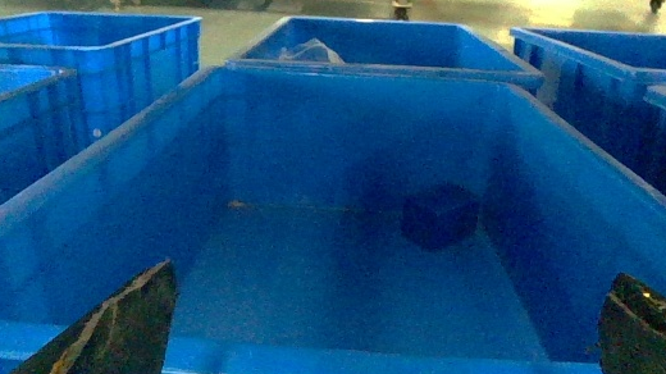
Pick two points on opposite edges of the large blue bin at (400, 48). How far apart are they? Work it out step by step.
True span ≈ 36.1 cm
Edges: (261, 35), (521, 60)
Apparent span = √((521 - 261)² + (60 - 35)²) = 261 px
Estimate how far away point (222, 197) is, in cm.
56.2
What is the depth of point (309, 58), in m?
0.756
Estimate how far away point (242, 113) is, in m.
0.554
